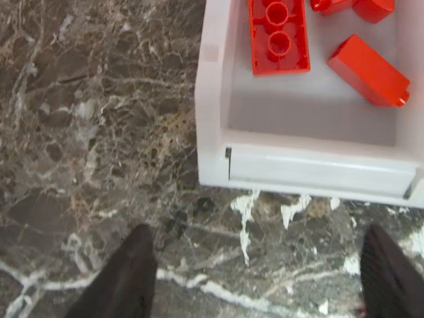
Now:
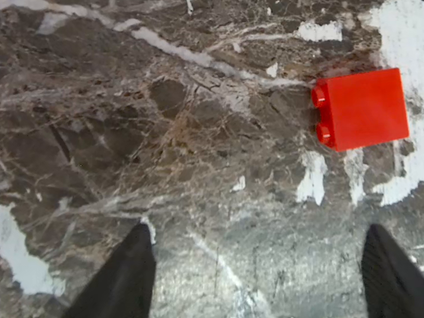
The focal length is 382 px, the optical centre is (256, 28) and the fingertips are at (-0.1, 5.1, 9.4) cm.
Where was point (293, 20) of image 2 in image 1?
[338, 256]
